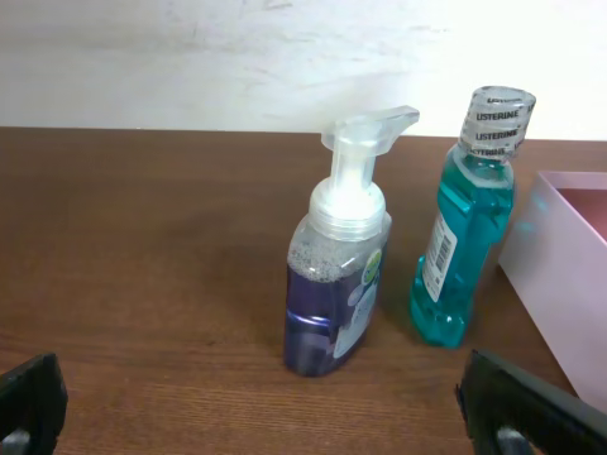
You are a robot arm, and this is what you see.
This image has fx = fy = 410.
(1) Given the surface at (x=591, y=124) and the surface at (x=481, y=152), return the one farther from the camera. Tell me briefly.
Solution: The surface at (x=591, y=124), it's more distant.
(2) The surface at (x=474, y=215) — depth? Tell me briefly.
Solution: I'd estimate 10 inches.
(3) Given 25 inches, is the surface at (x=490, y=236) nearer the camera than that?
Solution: yes
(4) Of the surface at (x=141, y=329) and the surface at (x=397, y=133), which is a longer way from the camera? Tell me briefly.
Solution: The surface at (x=141, y=329), I'd say.
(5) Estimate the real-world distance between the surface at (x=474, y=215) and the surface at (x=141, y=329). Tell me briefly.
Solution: Straight line: 10 inches.
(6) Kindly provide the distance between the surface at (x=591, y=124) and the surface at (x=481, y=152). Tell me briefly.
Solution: Around 19 inches.
